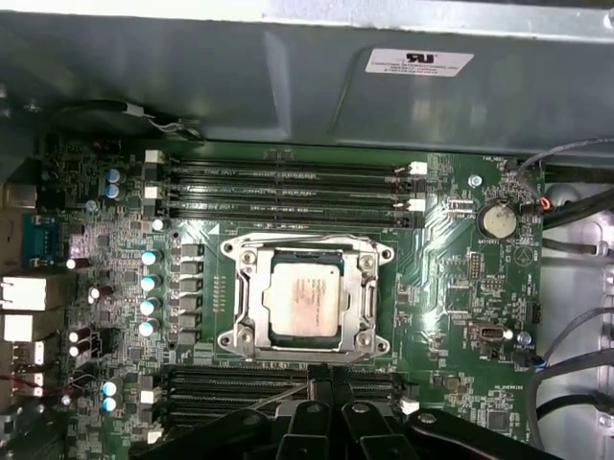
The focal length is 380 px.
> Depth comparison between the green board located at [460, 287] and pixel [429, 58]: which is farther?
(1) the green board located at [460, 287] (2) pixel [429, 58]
(1)
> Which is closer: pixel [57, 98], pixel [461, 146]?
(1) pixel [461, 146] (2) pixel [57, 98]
(2)
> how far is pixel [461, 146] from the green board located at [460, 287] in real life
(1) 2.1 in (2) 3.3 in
(2)
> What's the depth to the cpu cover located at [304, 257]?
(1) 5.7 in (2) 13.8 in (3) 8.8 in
(3)
